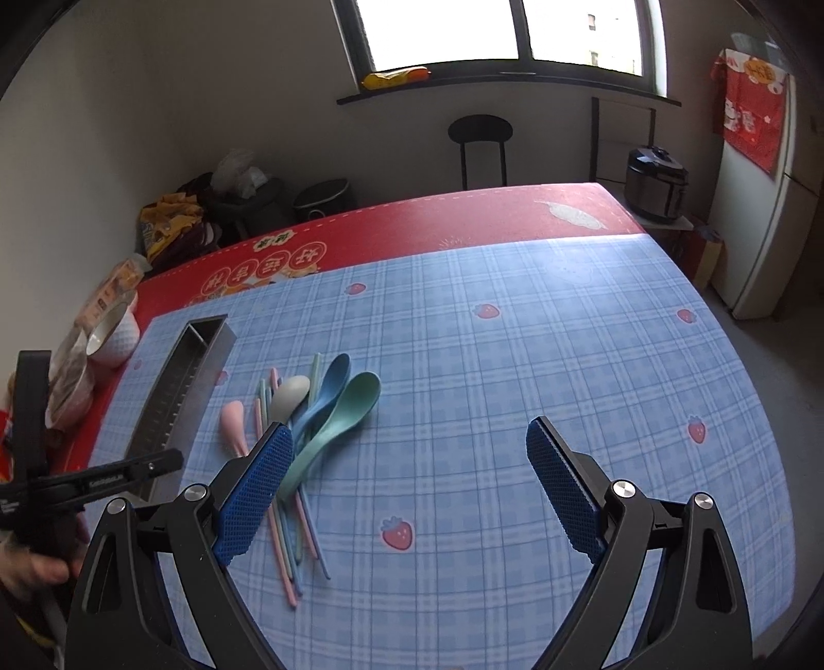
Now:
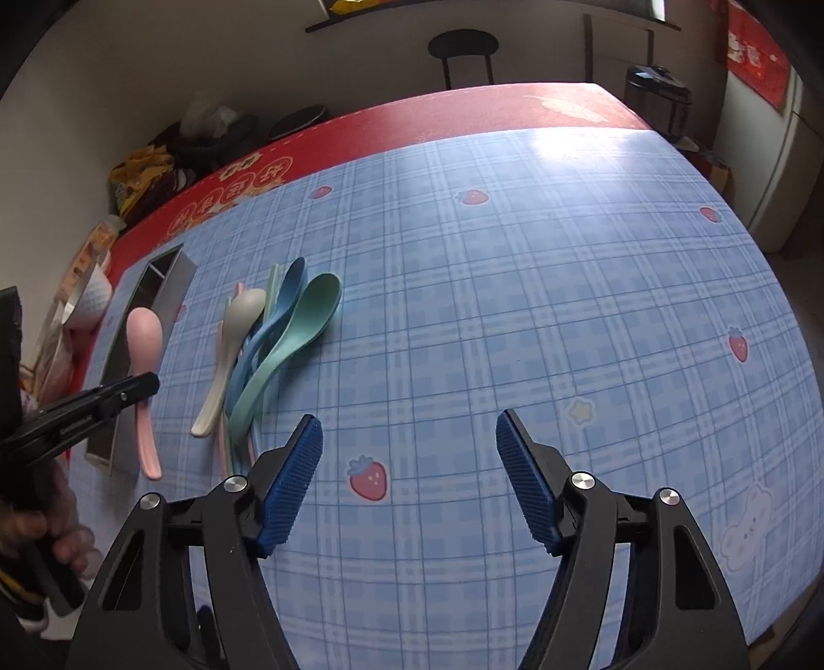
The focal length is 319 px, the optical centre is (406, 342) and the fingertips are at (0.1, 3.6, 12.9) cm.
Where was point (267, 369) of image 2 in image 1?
[315, 446]
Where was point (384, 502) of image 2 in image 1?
[409, 551]
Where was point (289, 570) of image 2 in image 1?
[325, 603]
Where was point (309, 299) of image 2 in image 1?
[352, 392]
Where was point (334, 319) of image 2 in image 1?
[372, 410]
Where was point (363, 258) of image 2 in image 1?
[395, 360]
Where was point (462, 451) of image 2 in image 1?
[470, 515]
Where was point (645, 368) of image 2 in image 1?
[612, 455]
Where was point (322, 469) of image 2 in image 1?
[359, 525]
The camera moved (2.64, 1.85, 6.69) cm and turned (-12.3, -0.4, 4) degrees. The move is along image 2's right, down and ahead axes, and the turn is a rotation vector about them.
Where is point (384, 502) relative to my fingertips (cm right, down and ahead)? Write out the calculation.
Same point in image 1: (409, 551)
Lens distortion: too large to triangulate
Estimated depth: about 17.1 cm
Right of the camera: about -1.3 cm
Down from the camera: about 9.4 cm
Offset = (right, down, depth) - fingertips = (-1.3, 9.4, 17.1) - (0.1, 3.6, 12.9) = (-1.4, 5.8, 4.2) cm
Between the fingers? no
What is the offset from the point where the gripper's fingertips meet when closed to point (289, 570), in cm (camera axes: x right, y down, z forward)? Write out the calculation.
Same point in image 1: (325, 603)
Lens distortion: too large to triangulate
Estimated depth: about 15.9 cm
Right of the camera: about -7.7 cm
Down from the camera: about 15.0 cm
Offset = (right, down, depth) - fingertips = (-7.7, 15.0, 15.9) - (0.1, 3.6, 12.9) = (-7.8, 11.4, 3.0) cm
Between the fingers? no
